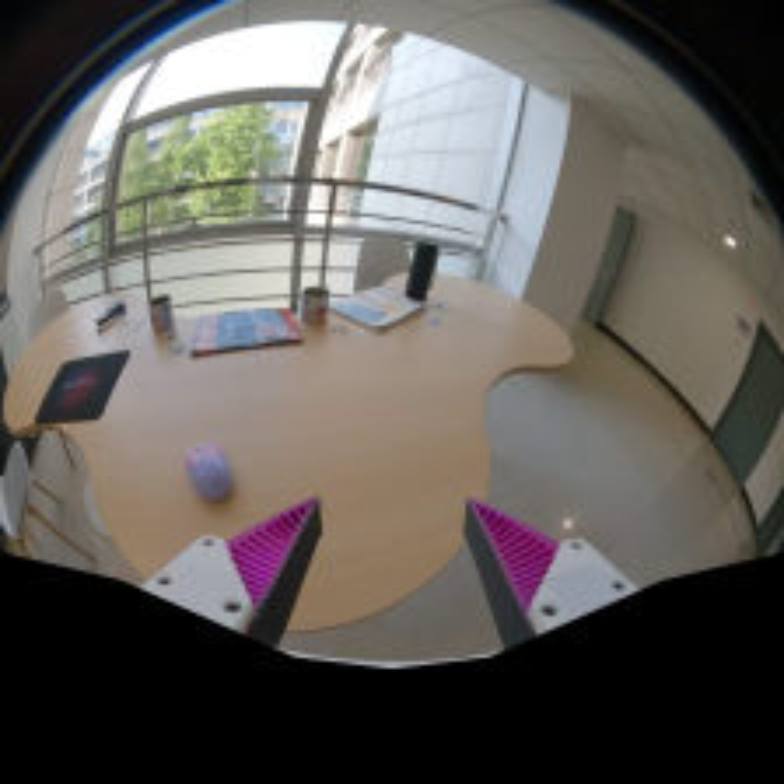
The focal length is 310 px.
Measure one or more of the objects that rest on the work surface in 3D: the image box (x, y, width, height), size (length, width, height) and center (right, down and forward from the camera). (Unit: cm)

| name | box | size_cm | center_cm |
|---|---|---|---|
| purple computer mouse | [186, 441, 45, 59] | [8.5, 5.8, 3.9] | [-25.4, 11.1, 36.1] |

